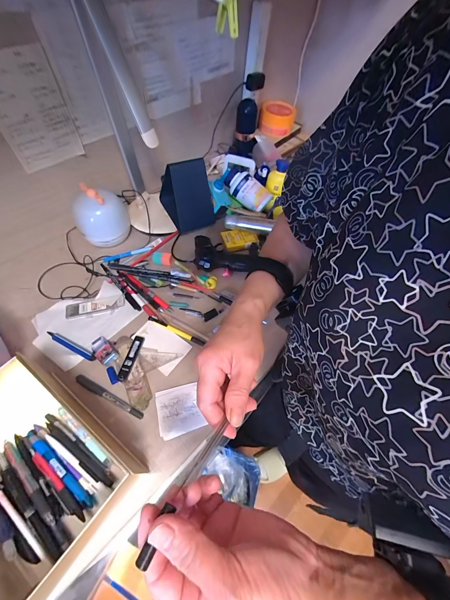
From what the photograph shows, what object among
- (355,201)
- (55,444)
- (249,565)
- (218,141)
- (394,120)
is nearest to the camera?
(249,565)

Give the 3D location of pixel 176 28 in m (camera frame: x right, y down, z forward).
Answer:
(-0.098, -0.548, 0.521)

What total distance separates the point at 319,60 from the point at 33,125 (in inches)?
31.37

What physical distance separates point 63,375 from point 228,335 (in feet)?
1.160

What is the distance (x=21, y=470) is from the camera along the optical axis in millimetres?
361

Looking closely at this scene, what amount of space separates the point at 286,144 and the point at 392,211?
0.832 m

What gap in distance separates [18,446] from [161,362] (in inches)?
9.20

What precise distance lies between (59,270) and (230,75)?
2.128ft

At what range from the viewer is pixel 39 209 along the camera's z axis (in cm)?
56.8

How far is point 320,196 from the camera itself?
282 mm

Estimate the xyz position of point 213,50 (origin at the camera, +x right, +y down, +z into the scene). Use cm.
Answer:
(-2.8, -58.5, 60.3)

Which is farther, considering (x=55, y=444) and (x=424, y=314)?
(x=55, y=444)

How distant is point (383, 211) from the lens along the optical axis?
17.6 cm

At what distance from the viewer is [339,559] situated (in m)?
0.185

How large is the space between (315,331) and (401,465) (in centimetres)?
10.2

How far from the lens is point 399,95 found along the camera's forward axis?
0.594 feet

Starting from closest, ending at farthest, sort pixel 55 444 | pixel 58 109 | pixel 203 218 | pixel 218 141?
pixel 55 444 < pixel 58 109 < pixel 203 218 < pixel 218 141

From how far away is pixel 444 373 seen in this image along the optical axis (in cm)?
14.8

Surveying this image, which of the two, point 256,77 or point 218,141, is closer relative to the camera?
point 256,77

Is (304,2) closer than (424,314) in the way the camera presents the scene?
No

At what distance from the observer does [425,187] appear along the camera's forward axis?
0.154 meters

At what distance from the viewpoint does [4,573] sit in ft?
1.026

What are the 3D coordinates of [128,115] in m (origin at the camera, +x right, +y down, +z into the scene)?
(-0.215, -0.412, 0.576)
